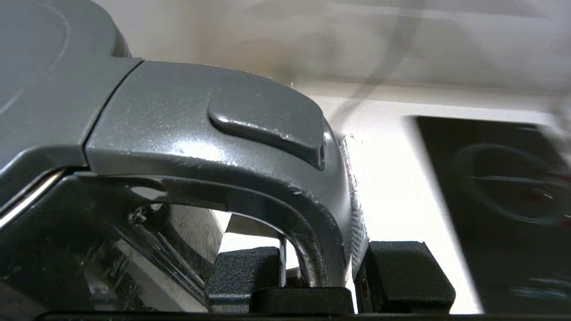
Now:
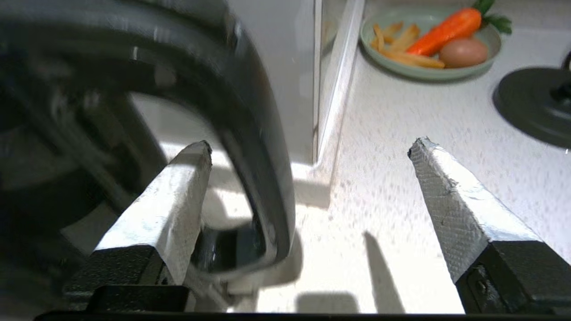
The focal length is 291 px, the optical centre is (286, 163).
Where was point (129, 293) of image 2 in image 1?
on the gripper
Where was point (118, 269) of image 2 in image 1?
on the gripper
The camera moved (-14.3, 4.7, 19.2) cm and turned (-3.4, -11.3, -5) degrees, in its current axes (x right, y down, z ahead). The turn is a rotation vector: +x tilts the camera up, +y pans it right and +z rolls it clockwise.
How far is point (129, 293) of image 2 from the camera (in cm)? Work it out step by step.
Same point in image 1: it moves with the camera, so can't triangulate
Depth ≈ 6.7 cm
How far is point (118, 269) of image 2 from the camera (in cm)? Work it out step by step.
Same point in image 1: it moves with the camera, so can't triangulate
Depth ≈ 7.3 cm
